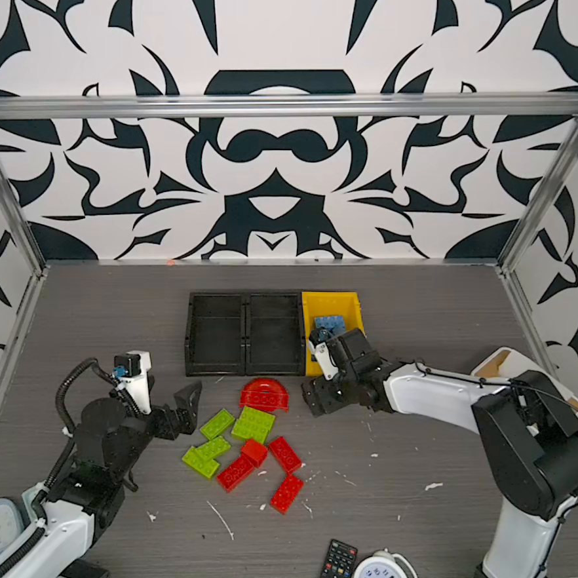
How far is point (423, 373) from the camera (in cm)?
67.2
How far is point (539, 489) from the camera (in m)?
0.492
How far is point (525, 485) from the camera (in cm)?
50.5
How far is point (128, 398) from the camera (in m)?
0.699
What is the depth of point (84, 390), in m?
0.589
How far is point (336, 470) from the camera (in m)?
0.909
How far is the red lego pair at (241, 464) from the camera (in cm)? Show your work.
Edge pixels: (220, 485), (262, 443)
Physical size ≈ 10.7 cm
Size in pixels = sqrt((262 - 220)^2 + (485 - 443)^2) = 59 px
Focal length ≈ 500 px
Distance = focal length * physical size / size in pixels = 500 * 10.7 / 59 = 90.7 cm
